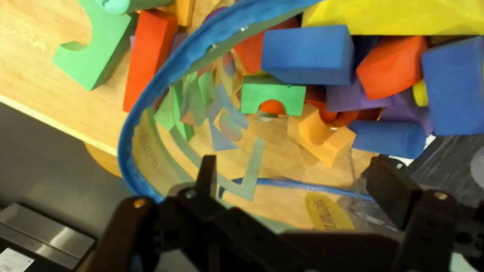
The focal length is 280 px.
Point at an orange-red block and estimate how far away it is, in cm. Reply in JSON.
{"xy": [393, 68], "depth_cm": 24.6}
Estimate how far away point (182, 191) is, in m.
0.114
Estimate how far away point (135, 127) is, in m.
0.179
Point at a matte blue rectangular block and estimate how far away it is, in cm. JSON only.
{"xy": [307, 54], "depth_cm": 24.9}
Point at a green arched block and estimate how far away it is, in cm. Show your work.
Position in the image: (274, 92)
Edge pixels: (240, 93), (305, 96)
Size in pixels = √((305 - 240)² + (96 - 93)²) = 65 px
Physical size ≈ 8.0 cm
Distance from the camera = focal length × physical size / size in pixels = 280 × 8.0 / 65 = 34.5 cm
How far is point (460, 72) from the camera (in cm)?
22.2
